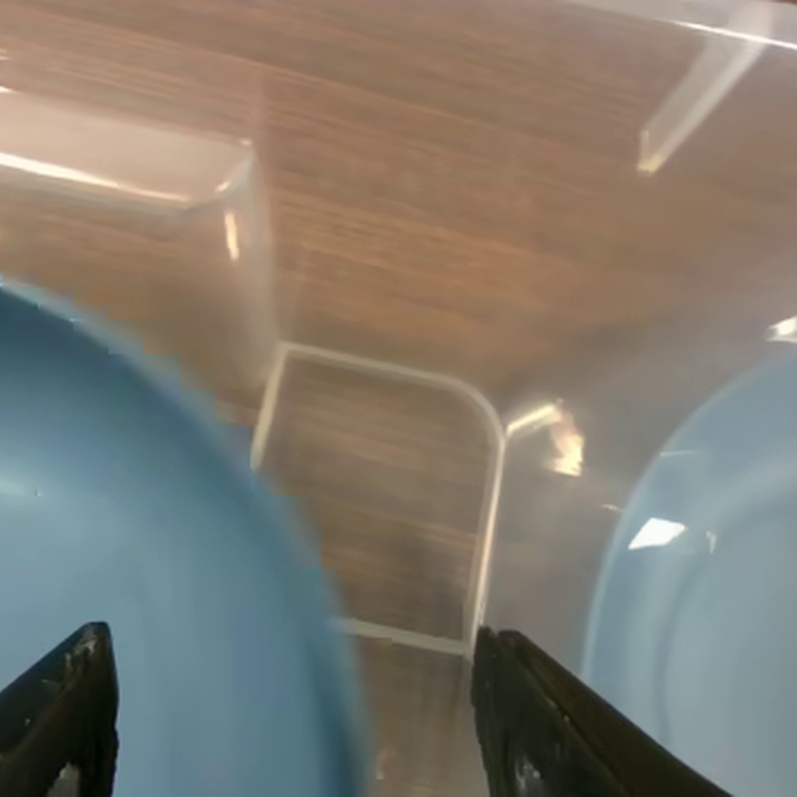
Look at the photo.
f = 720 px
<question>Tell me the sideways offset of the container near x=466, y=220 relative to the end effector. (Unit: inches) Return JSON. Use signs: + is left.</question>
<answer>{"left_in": -1.8}</answer>
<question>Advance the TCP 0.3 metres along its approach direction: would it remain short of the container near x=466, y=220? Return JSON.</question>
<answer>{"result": false}</answer>
